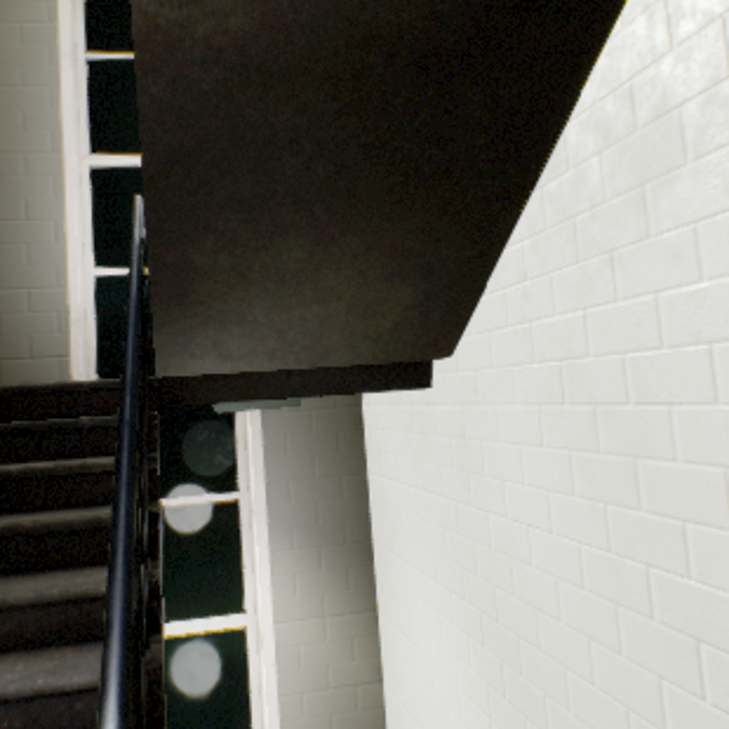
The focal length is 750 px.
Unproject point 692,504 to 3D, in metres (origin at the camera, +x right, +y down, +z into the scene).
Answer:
(0.92, 0.39, 2.25)

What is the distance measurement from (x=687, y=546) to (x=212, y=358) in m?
2.14

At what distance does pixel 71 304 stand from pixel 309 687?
324 centimetres

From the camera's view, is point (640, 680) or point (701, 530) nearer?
point (701, 530)

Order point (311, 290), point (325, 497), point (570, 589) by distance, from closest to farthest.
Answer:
point (570, 589) < point (311, 290) < point (325, 497)

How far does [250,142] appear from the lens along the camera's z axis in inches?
97.7

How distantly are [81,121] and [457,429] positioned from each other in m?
3.76

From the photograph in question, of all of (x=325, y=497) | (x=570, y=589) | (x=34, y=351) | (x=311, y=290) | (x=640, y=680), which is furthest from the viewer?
(x=325, y=497)

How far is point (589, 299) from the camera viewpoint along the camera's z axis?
267 cm

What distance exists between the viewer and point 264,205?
2749 mm

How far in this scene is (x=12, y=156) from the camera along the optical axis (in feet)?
17.1

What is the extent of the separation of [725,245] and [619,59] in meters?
0.75

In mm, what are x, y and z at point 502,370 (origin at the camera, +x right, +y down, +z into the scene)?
(591, 13, 3383)

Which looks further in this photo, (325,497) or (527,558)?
(325,497)

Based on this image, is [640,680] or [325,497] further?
[325,497]

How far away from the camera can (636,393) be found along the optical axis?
2461mm

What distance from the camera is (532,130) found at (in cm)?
270

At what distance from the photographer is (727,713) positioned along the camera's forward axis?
220cm

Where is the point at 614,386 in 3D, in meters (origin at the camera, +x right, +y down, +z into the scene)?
(0.81, 0.06, 2.57)

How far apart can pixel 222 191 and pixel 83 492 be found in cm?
134

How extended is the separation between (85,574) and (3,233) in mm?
3498

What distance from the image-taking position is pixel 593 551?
109 inches

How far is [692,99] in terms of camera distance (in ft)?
6.87
